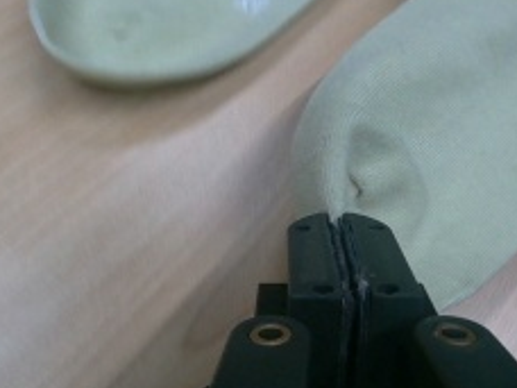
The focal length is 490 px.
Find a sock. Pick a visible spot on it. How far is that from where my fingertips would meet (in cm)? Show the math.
Where the fingertips would meet: pixel (330, 273), depth ~ 11.4 cm
Sock: pixel (132, 26), depth ~ 16.7 cm
Forward = object depth - fingertip depth = 16.7 - 11.4 = 5.3 cm
Right of the fingertips ~ -6.3 cm
Down from the fingertips ~ -8.1 cm
Distance = sqrt(forward**2 + right**2 + down**2) = sqrt(5.3**2 + (-6.3)**2 + (-8.1)**2) = 11.5 cm
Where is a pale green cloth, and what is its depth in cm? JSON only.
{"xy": [465, 110], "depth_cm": 14.4}
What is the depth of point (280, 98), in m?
0.166
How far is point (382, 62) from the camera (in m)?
0.126
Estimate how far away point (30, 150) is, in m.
0.141
